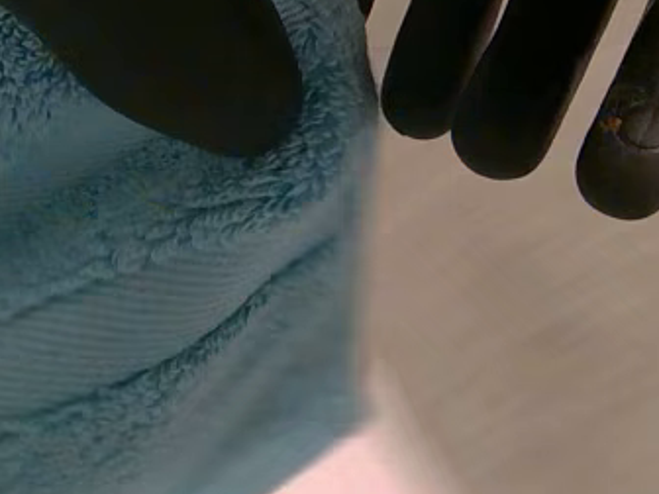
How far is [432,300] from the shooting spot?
0.630 m

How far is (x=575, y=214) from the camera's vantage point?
1.868 ft

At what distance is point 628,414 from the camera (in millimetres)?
576

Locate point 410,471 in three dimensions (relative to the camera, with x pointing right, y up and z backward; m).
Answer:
(0.061, -0.165, -0.578)

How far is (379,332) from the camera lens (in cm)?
65.3

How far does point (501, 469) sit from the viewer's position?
2.057 feet

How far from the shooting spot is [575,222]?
1.870ft

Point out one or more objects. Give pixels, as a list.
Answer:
- towel [24,320]

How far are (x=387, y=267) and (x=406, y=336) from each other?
5.9 cm

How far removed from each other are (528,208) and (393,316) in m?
0.146

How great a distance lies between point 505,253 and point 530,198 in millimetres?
48

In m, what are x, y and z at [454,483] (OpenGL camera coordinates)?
(0.098, -0.184, -0.610)

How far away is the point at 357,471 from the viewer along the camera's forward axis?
1.753 ft

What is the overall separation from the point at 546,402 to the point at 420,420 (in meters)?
0.100

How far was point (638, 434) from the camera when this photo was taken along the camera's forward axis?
57.4cm
